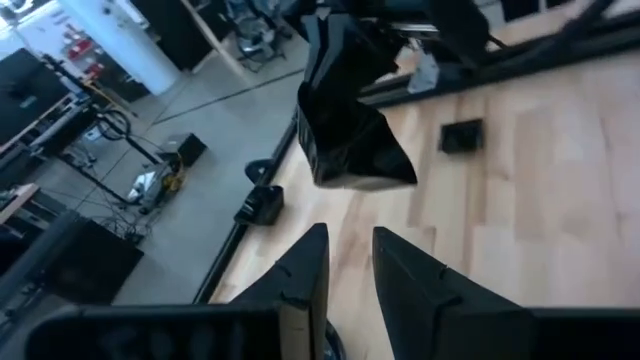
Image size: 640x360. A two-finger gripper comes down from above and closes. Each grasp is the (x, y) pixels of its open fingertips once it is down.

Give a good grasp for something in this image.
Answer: [[434, 142], [490, 134]]

